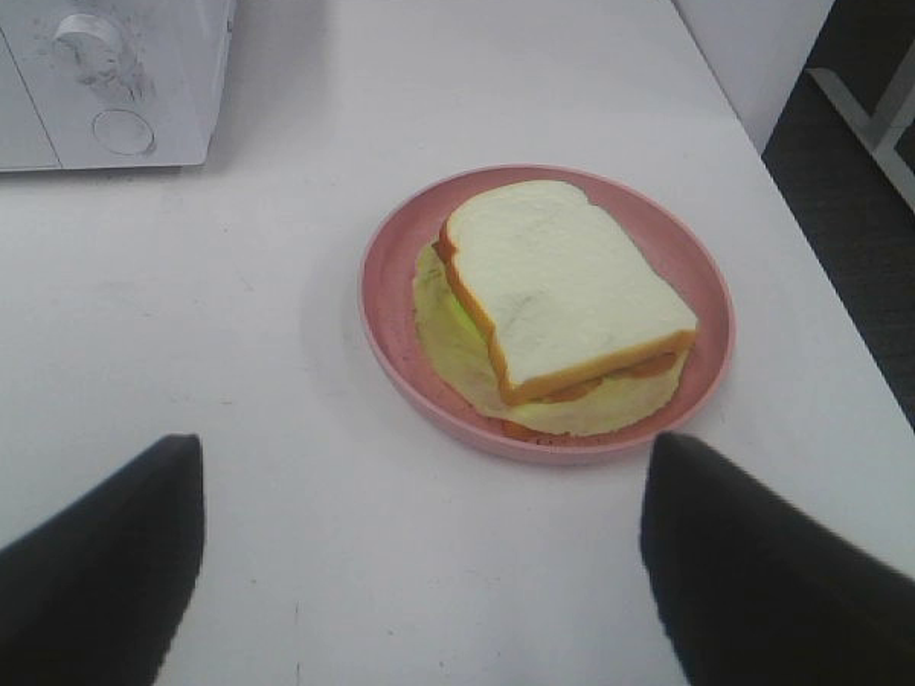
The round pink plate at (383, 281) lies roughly 0.33 meters from the fingertips.
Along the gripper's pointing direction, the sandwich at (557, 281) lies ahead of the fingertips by 0.28 meters.
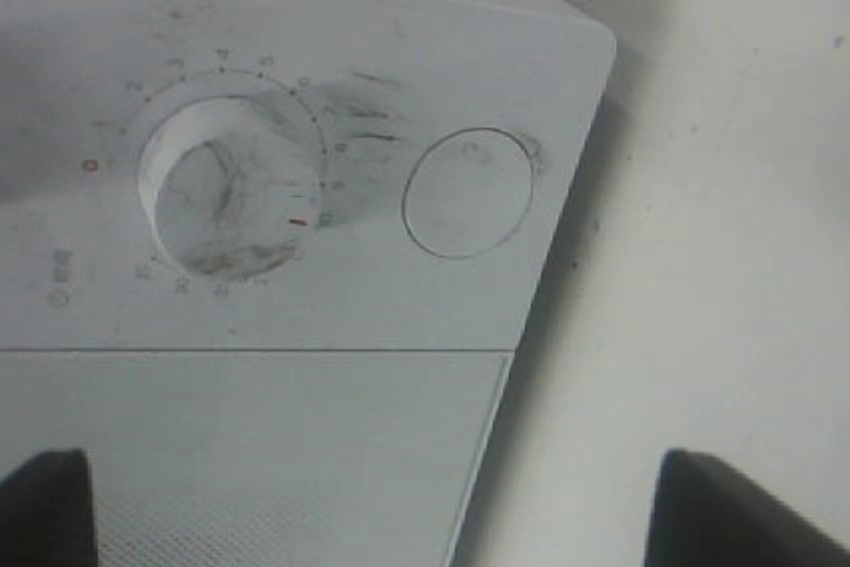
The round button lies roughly 0.14 meters from the fingertips.
